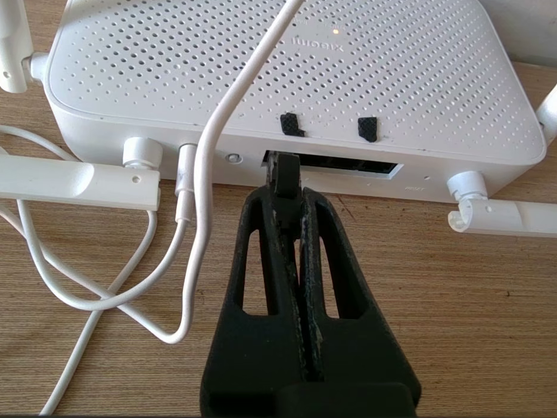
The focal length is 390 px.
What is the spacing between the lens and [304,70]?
5.83 inches

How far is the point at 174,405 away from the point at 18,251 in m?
0.074

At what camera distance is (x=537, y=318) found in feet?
0.525

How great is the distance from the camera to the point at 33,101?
15.3 centimetres

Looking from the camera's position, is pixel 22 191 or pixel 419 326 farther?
pixel 419 326

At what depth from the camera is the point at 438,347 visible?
0.146 meters

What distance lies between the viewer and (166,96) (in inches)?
5.12

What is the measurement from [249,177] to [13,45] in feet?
0.301

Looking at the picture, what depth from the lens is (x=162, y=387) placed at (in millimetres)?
119

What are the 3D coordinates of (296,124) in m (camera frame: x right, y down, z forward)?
(0.005, -0.029, 0.135)

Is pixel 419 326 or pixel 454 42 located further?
pixel 454 42

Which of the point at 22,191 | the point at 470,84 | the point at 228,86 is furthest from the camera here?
the point at 470,84

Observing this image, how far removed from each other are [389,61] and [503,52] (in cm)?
6.4

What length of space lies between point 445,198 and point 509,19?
133 millimetres

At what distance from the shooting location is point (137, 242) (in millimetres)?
138

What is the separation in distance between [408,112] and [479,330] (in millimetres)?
87

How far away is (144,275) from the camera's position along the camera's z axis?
0.134 metres

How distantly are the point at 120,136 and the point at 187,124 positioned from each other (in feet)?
0.077

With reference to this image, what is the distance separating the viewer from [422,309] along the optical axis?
0.151m

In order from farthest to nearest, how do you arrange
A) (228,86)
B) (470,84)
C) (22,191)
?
(470,84)
(228,86)
(22,191)

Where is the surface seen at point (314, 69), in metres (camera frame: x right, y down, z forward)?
(0.013, -0.053, 0.150)

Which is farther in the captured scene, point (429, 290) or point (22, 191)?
point (429, 290)

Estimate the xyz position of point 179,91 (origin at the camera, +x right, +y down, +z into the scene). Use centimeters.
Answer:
(-3.4, -4.0, 13.2)
